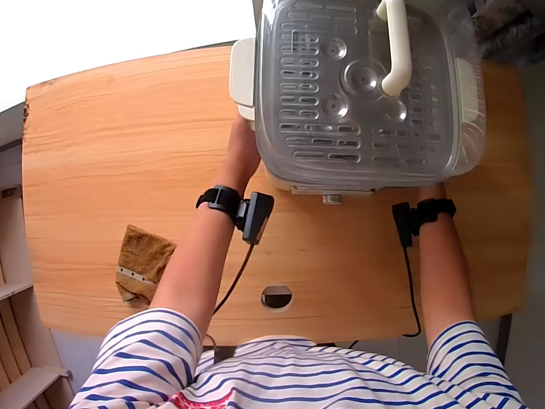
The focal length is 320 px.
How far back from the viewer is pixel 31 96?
58.4 cm

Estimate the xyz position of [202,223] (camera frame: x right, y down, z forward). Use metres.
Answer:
(-0.089, 0.024, 0.407)

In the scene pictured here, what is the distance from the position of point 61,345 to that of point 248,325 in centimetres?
147.0

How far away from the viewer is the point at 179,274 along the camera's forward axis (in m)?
0.363

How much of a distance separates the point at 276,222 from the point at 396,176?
29.1 cm

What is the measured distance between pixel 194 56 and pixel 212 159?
0.704ft

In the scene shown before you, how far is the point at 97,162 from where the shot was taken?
0.579 m

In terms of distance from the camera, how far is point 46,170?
23.16 inches

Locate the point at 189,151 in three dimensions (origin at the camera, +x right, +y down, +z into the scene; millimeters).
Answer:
(-155, -98, 583)

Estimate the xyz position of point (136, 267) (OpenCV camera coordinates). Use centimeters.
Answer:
(-27.4, 12.5, 60.0)

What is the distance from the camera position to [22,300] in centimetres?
144.2

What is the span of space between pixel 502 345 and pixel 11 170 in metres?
2.713

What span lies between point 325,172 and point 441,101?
16.2cm

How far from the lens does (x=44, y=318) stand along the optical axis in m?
0.610

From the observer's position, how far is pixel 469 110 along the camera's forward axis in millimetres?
307

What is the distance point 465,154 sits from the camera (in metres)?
0.315

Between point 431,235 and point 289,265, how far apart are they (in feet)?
0.891

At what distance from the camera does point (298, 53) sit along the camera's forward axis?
31.9 cm
